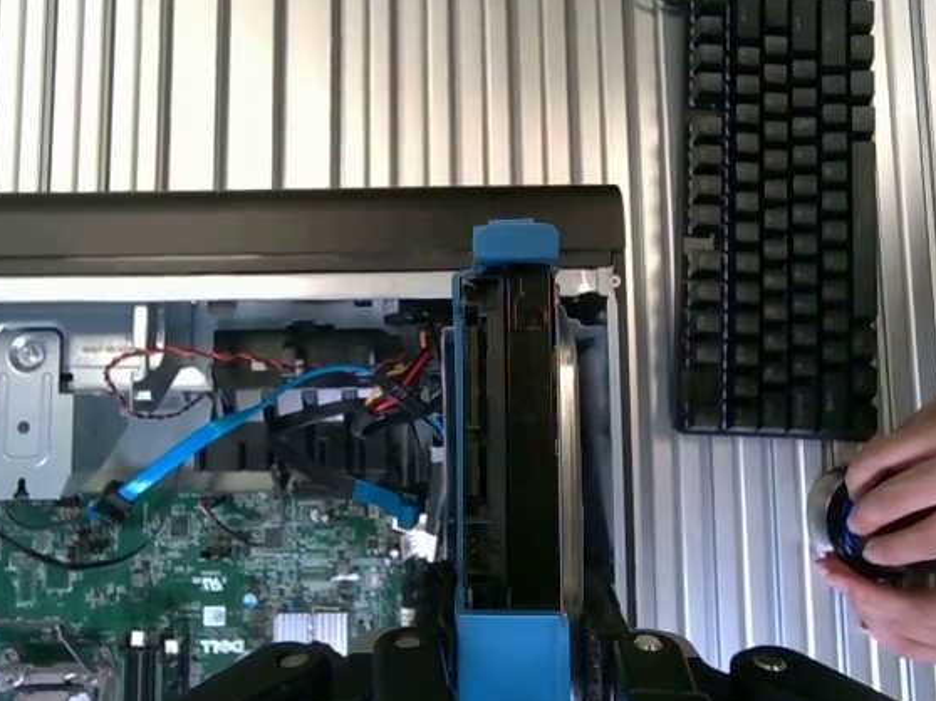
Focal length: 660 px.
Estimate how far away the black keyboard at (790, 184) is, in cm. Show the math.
Physical span ≈ 11.9 cm
Endpoints: (688, 184), (874, 184)
Span in pixels = 874 - 688 = 186 px
Depth = focal length × physical span / span in pixels = 660 × 11.9 / 186 = 42.2 cm
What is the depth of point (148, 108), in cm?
45.2
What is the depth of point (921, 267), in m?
0.443
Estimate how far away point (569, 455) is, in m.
0.125
